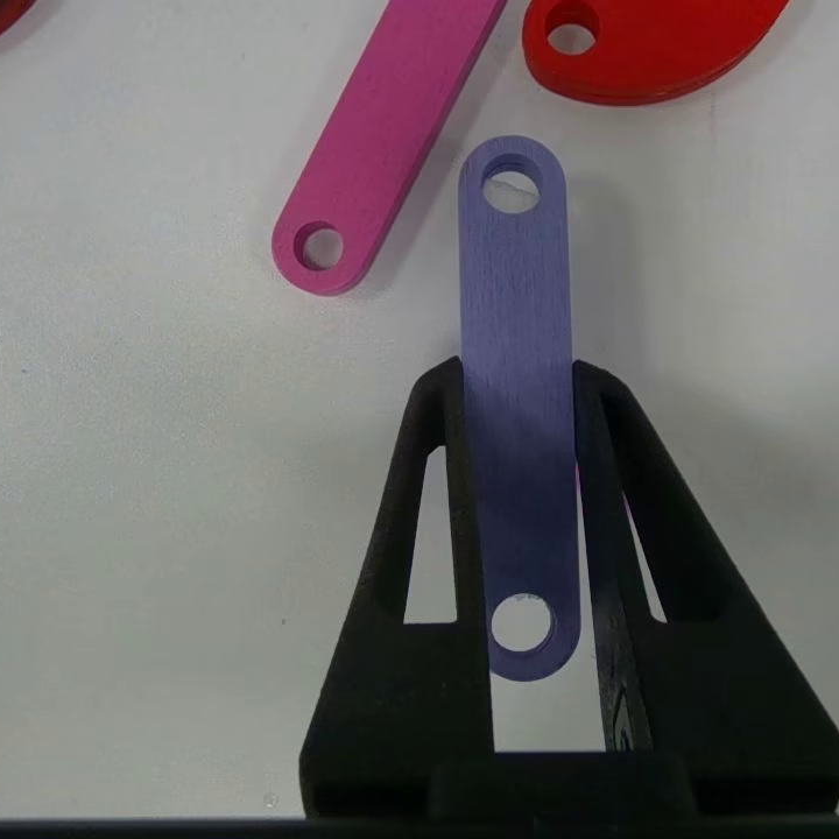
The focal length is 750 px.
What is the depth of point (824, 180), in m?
0.147
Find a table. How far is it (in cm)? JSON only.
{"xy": [15, 465], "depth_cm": 14.6}
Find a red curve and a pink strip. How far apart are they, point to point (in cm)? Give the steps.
Red curve: at (655, 46), depth ≈ 14.1 cm
Pink strip: at (380, 141), depth ≈ 13.9 cm
Difference in the image plane ≈ 5.5 cm
Depth difference = 14.1 - 13.9 = 0.2 cm
Distance = √(difference in the image plane² + depth difference²) = √(5.5² + 0.2²) = 5.5 cm
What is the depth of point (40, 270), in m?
0.145
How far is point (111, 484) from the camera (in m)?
0.146
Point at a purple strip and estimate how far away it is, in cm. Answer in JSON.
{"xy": [515, 349], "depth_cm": 11.8}
